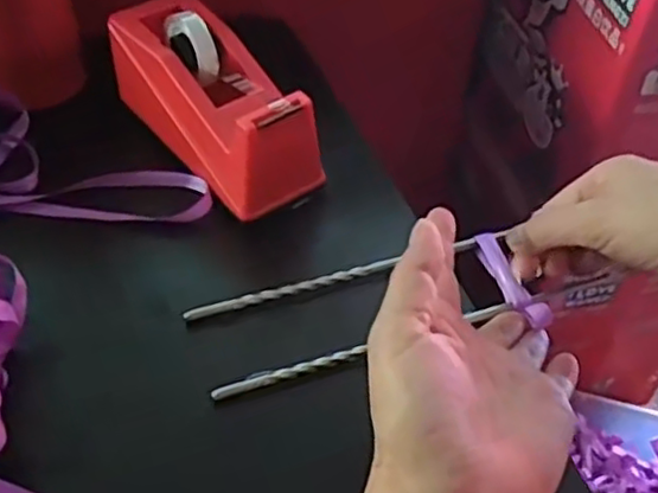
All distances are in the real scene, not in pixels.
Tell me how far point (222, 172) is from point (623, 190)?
21.1 centimetres

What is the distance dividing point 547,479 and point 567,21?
41.4 centimetres

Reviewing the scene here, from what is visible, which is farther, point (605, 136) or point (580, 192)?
point (605, 136)

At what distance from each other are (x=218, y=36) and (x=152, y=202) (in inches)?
4.25

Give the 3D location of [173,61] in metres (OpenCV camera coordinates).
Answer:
(-0.090, -0.108, 0.441)

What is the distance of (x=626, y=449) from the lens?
80.0 centimetres

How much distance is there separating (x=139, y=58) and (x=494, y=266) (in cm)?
24.1

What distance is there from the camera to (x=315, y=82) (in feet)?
1.708

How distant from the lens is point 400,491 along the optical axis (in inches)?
10.32

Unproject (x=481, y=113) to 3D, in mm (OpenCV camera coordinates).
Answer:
(151, -132, 758)

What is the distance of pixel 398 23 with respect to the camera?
583mm

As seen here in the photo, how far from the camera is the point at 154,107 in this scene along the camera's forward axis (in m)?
0.465

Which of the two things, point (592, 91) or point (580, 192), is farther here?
point (592, 91)

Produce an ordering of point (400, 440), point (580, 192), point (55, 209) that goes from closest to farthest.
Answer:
point (400, 440)
point (580, 192)
point (55, 209)

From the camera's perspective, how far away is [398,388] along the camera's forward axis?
278 mm

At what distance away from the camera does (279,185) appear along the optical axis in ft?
1.399

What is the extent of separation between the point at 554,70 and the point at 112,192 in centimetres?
36.8

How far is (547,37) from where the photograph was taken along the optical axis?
625 millimetres

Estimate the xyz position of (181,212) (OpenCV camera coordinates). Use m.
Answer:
(-0.087, -0.020, 0.446)

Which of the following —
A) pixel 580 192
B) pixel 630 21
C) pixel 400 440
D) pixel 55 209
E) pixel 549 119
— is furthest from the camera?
pixel 549 119

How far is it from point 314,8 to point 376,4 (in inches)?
1.84

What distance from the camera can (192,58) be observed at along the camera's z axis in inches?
17.39

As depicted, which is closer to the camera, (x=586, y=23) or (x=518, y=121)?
(x=586, y=23)
